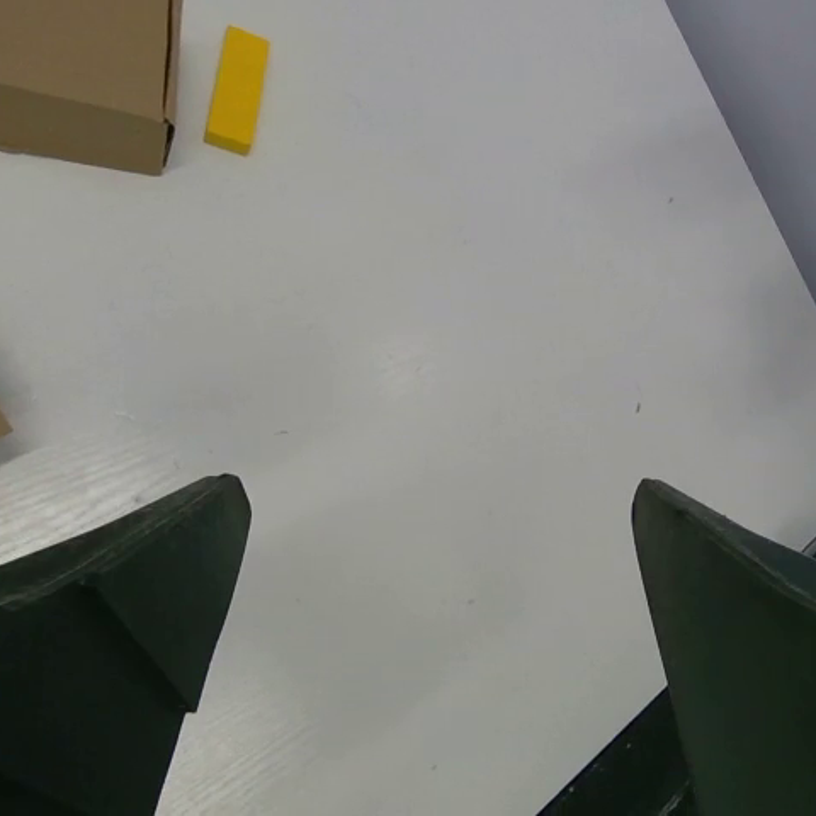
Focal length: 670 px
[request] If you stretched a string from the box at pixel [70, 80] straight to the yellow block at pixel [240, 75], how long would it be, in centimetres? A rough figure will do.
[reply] 12 centimetres
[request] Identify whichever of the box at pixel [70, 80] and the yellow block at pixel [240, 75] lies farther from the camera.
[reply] the yellow block
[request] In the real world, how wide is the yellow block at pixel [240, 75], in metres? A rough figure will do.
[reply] 0.03 metres
